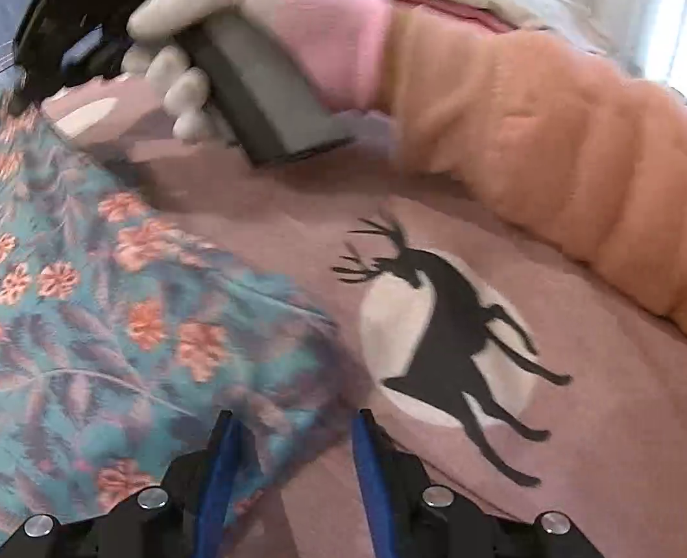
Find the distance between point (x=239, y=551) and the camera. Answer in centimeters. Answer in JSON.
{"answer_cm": 8.3}
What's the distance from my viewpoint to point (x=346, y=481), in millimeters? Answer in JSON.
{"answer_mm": 98}
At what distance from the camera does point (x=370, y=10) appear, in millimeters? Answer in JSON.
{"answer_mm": 132}
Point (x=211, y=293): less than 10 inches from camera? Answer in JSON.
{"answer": true}
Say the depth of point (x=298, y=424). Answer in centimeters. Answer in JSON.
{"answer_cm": 10.4}
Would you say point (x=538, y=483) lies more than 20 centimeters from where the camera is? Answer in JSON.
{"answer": false}
